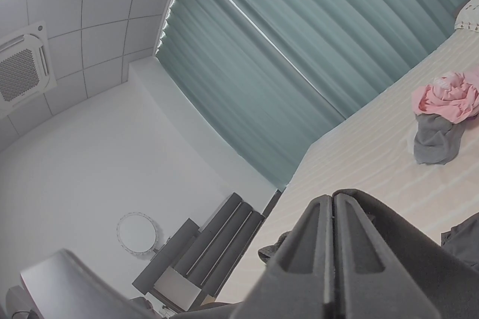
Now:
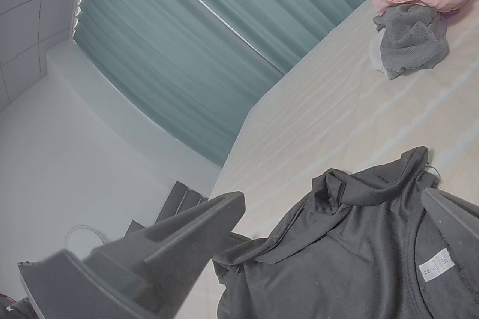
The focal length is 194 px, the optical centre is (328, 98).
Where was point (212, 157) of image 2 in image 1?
[270, 177]
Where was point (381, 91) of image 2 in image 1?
[409, 172]
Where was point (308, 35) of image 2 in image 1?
[366, 85]
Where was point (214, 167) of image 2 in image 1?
[271, 187]
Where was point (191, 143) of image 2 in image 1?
[252, 162]
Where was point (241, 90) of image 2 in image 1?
[304, 126]
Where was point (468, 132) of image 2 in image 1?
[443, 217]
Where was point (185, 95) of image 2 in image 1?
[253, 122]
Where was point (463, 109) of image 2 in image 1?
[447, 201]
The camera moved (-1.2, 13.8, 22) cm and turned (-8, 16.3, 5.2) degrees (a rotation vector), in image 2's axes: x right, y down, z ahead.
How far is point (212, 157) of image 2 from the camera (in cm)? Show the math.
Same point in image 1: (270, 177)
Lens distortion: too large to triangulate
Depth ≈ 220.9 cm
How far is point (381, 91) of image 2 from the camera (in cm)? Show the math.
Same point in image 1: (409, 172)
Lens distortion: too large to triangulate
Depth ≈ 38.5 cm
